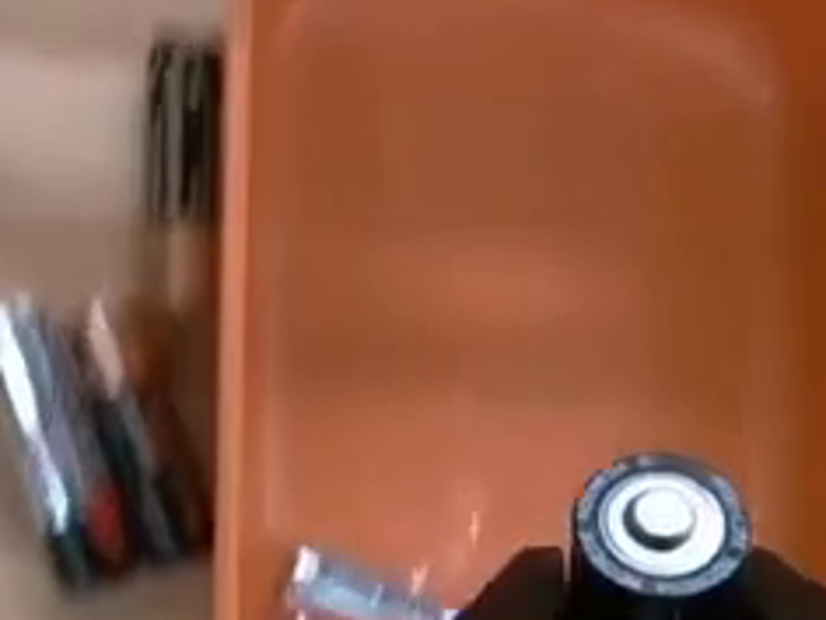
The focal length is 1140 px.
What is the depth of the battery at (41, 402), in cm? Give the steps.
Real span ≈ 5.2 cm
Edges: (9, 298), (98, 583)
Span in pixels = √((98 - 9)² + (583 - 298)²) = 299 px
Depth = focal length · real span / span in pixels = 1140 · 5.2 / 299 = 19.8 cm
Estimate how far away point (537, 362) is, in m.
0.235
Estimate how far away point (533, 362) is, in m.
0.234
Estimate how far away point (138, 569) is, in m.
0.204
